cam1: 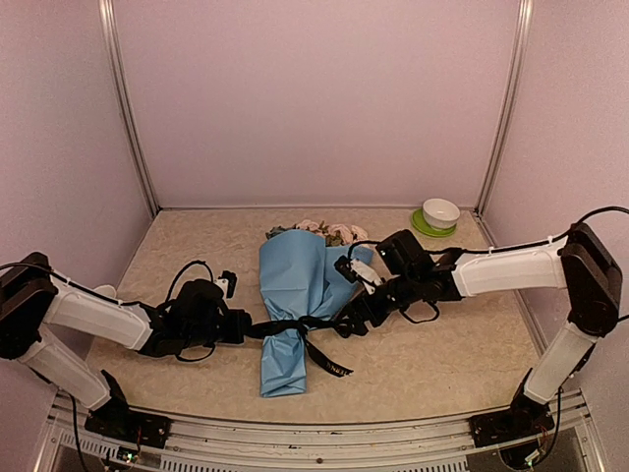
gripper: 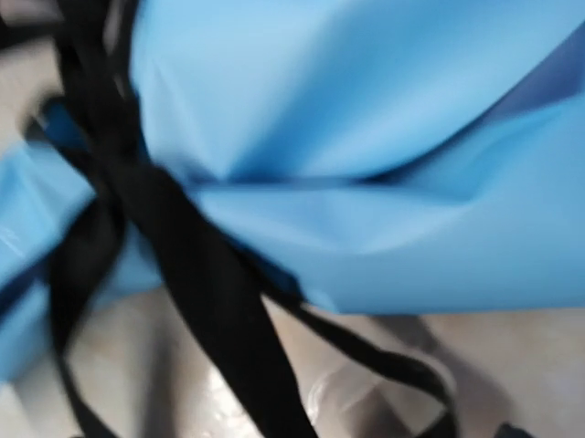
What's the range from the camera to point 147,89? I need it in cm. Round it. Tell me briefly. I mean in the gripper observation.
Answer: Along the camera's viewing axis, point 147,89 is 14 cm out.
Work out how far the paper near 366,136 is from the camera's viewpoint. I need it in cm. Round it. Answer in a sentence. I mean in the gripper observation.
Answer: The paper near 366,136 has a depth from the camera of 13 cm.
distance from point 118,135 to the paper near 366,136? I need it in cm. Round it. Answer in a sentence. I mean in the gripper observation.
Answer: The actual distance between point 118,135 and the paper near 366,136 is close to 9 cm.
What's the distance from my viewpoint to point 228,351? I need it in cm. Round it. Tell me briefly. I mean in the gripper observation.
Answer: Point 228,351 is at a depth of 12 cm.
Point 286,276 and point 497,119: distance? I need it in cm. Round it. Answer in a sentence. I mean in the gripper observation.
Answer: The actual distance between point 286,276 and point 497,119 is close to 7 cm.
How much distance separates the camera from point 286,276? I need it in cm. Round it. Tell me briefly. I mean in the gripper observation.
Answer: The image puts point 286,276 at a depth of 13 cm.
